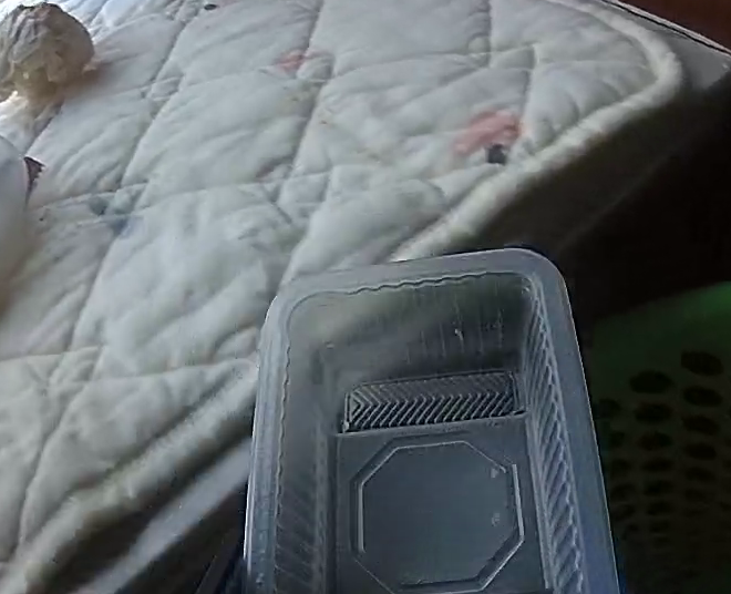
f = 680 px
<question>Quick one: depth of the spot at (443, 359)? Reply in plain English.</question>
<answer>In camera coordinates, the spot at (443, 359) has a depth of 144 millimeters.</answer>
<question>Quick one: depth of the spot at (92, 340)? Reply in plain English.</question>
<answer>In camera coordinates, the spot at (92, 340) has a depth of 210 millimeters.</answer>
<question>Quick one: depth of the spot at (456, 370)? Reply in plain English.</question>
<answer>In camera coordinates, the spot at (456, 370) has a depth of 143 millimeters.</answer>
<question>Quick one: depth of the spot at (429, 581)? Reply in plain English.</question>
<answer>In camera coordinates, the spot at (429, 581) has a depth of 112 millimeters.</answer>
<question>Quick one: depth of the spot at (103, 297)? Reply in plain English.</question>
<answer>In camera coordinates, the spot at (103, 297) has a depth of 221 millimeters.</answer>
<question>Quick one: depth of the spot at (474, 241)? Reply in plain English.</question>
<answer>In camera coordinates, the spot at (474, 241) has a depth of 195 millimeters.</answer>
